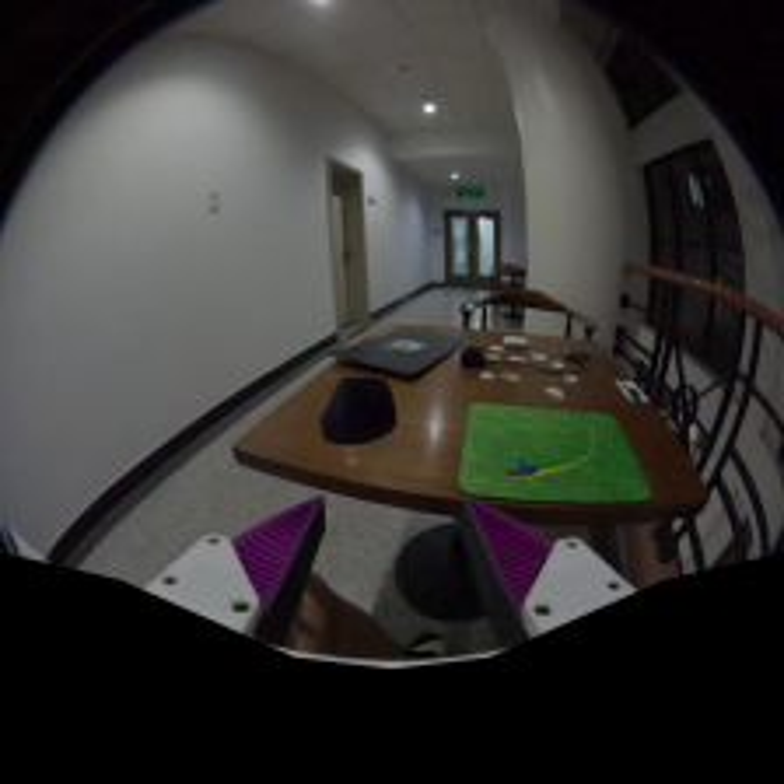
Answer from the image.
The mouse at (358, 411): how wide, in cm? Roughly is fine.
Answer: 9
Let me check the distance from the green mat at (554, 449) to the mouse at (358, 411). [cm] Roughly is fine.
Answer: 27
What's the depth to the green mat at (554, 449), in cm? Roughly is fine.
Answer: 36
